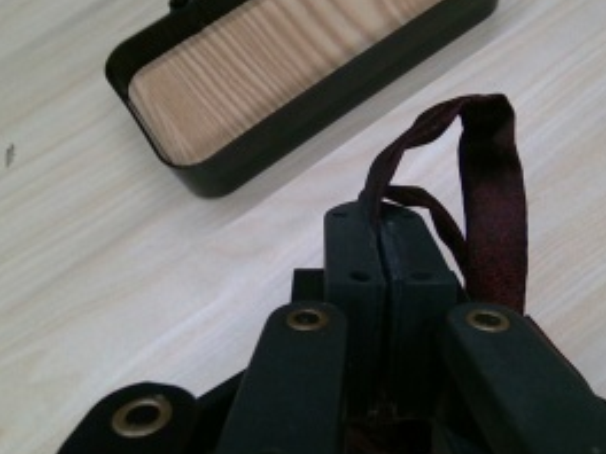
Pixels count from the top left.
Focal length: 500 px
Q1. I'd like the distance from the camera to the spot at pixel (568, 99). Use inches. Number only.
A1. 9.1

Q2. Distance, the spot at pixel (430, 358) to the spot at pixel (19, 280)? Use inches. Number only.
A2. 9.2

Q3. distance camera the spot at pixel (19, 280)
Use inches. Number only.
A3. 10.0

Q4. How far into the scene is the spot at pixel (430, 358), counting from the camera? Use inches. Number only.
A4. 3.4

